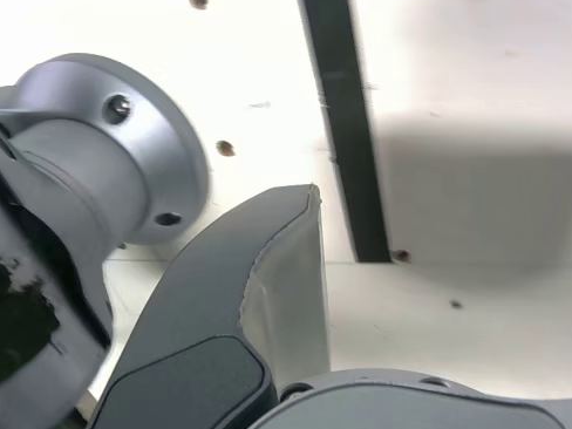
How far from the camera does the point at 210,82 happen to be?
20.7 cm

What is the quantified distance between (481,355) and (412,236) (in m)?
0.096

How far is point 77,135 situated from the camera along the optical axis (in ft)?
0.678

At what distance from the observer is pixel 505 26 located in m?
0.159

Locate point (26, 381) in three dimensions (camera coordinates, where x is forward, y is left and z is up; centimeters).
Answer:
(17.3, 9.7, -6.2)

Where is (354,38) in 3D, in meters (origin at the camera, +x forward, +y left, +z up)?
(0.177, -0.027, 0.068)

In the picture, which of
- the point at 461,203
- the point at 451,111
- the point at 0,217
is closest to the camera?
the point at 0,217

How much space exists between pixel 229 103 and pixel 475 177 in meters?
0.114

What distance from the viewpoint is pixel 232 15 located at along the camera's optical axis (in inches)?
7.35

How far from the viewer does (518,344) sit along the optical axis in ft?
0.802

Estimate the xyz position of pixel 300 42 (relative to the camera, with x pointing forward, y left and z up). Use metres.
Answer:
(0.185, -0.006, 0.068)

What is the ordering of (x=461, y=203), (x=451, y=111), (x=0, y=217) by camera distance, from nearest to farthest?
(x=0, y=217)
(x=451, y=111)
(x=461, y=203)

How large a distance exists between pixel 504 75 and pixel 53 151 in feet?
0.596

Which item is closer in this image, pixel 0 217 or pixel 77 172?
pixel 0 217

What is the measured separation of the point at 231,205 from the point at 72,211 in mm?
82

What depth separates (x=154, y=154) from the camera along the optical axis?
0.219m

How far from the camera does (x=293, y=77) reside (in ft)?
0.638

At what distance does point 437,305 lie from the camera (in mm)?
245

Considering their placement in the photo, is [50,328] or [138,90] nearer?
[50,328]

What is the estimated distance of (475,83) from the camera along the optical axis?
0.569 feet

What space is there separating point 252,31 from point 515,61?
102 millimetres

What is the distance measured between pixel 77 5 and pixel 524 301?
252mm
